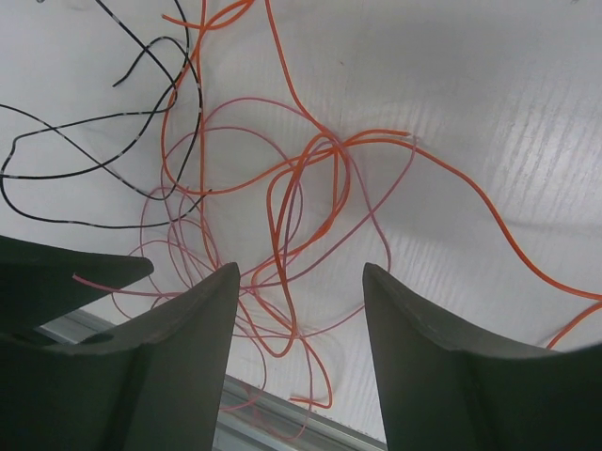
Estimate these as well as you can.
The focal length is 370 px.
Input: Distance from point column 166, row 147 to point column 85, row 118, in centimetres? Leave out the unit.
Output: 7.4
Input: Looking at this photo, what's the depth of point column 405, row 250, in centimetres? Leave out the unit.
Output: 20.1
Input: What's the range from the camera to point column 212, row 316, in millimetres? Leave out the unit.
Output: 105
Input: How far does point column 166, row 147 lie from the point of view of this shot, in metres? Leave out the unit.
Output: 0.241
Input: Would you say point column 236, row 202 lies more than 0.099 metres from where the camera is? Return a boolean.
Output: true
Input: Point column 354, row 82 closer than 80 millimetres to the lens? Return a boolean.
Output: false
